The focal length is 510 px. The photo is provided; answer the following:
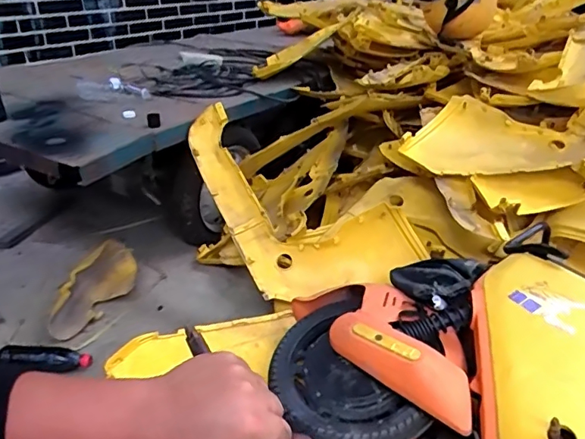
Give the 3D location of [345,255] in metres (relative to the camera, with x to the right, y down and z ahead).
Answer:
(0.139, 0.094, 1.334)

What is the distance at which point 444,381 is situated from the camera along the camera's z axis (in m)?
0.907

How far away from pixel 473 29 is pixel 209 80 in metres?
0.984

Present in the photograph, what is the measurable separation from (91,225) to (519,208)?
1397 millimetres

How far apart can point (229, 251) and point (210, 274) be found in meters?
0.119

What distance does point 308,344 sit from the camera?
3.831ft

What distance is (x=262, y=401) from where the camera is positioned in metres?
0.363

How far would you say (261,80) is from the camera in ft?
6.457

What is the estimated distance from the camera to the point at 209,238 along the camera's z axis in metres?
1.825

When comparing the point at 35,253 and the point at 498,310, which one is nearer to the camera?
the point at 498,310

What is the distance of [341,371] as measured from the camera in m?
1.059

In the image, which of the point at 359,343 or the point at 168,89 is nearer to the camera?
the point at 359,343

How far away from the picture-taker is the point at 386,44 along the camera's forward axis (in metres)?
1.935

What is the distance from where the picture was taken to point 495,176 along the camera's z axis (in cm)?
144.1

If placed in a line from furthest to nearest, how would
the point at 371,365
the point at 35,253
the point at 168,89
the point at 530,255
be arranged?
the point at 168,89, the point at 35,253, the point at 530,255, the point at 371,365

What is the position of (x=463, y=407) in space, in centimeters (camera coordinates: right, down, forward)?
(30.0, 33.0, 88.7)

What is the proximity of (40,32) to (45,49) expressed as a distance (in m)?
0.108

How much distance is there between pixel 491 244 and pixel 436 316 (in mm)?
434

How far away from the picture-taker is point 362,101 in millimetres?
1676

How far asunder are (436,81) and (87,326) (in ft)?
4.560

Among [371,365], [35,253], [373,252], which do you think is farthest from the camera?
[35,253]

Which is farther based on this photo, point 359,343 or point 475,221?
point 475,221

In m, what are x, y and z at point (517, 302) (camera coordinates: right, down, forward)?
(0.448, 0.165, 1.006)
